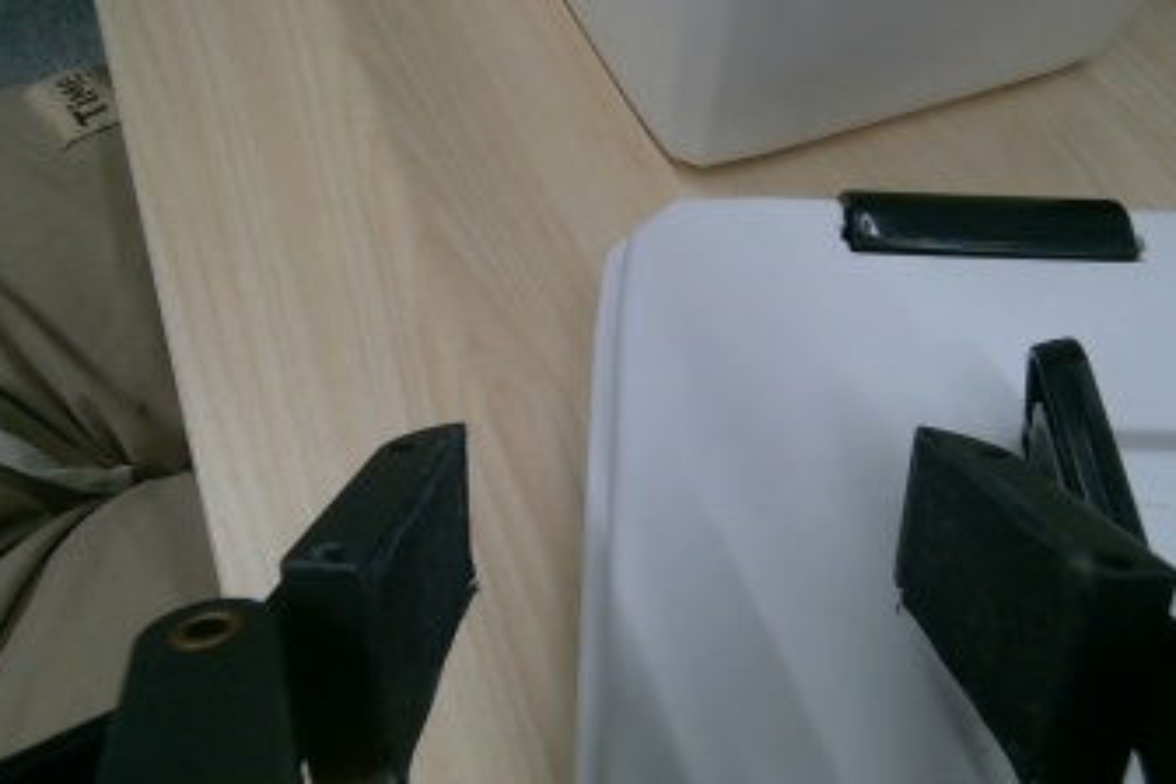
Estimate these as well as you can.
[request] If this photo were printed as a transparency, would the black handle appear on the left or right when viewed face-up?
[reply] right
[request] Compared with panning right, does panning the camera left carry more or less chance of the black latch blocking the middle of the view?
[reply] less
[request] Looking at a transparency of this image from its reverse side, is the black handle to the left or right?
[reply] left
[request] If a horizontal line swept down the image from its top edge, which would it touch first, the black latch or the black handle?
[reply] the black latch
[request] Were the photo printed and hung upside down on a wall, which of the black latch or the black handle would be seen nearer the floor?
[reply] the black latch
